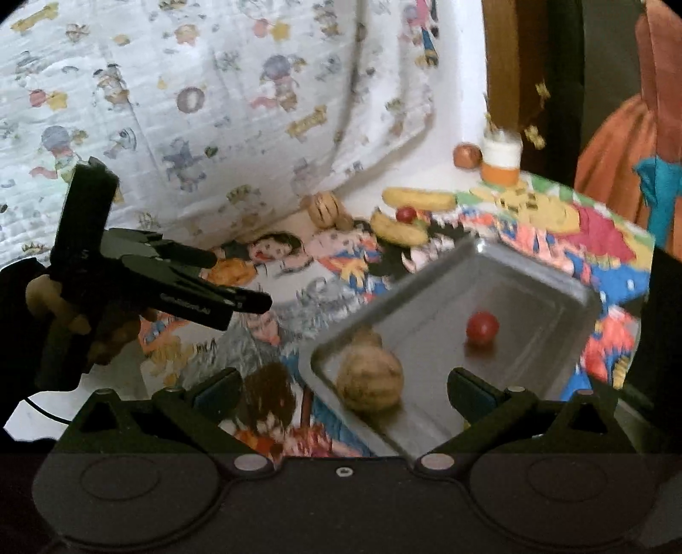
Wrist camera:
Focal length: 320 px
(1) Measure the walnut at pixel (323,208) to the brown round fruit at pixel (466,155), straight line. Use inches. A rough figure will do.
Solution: 15 in
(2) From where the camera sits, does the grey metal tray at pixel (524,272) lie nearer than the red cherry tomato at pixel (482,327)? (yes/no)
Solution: no
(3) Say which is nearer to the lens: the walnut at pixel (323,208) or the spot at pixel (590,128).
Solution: the walnut at pixel (323,208)
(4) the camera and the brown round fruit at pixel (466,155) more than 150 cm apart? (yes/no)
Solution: no
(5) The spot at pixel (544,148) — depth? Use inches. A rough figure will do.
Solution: 26 in
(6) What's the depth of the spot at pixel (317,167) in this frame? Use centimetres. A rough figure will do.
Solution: 47 cm
